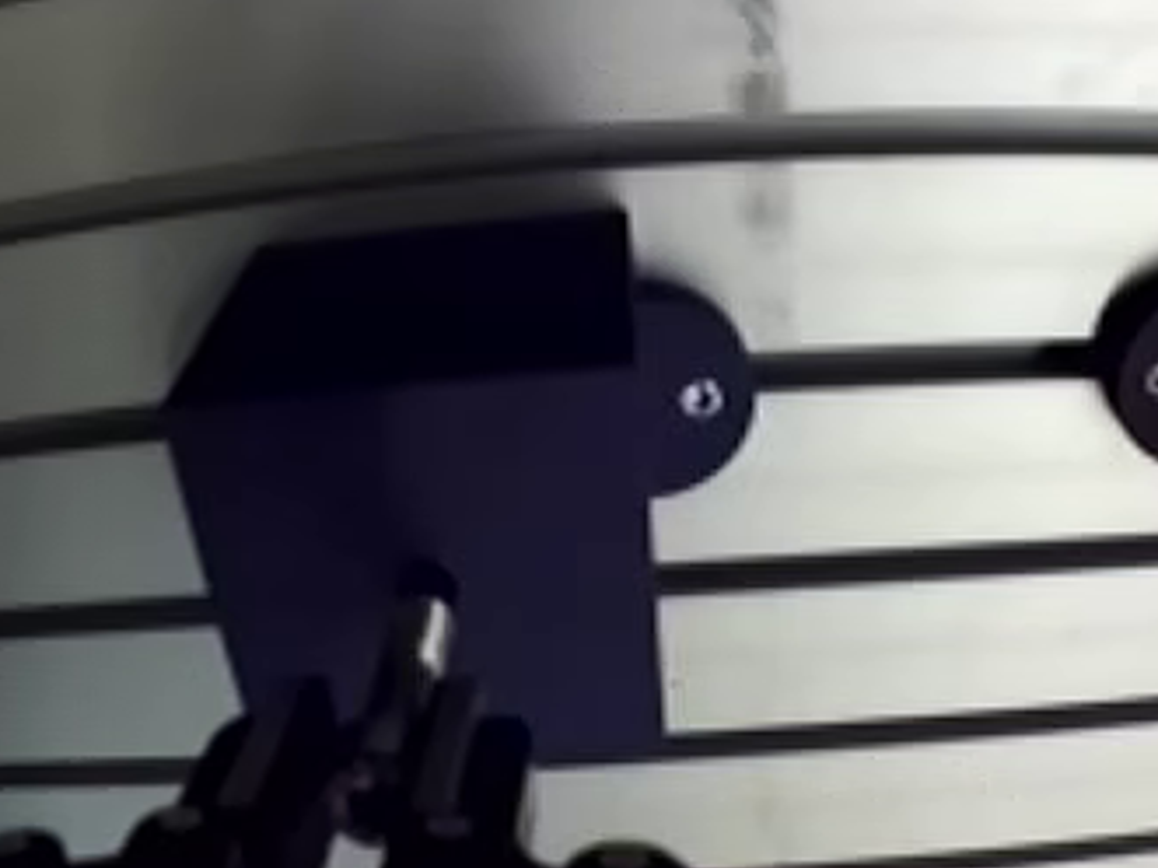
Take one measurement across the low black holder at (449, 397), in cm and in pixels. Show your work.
True span ~ 7.7 cm
Edge pixels: (170, 398), (649, 501)
Apparent span = sqrt((649 - 170)**2 + (501 - 398)**2) = 490 px
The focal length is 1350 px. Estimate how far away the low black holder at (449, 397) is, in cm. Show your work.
Distance from the camera = focal length * true span / apparent span = 1350 * 7.7 / 490 = 21.2 cm
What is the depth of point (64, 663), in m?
0.313
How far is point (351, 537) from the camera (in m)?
0.210
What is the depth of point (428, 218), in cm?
25.1
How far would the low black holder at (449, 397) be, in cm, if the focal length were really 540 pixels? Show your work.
Distance from the camera = focal length * true span / apparent span = 540 * 7.7 / 490 = 8.5 cm
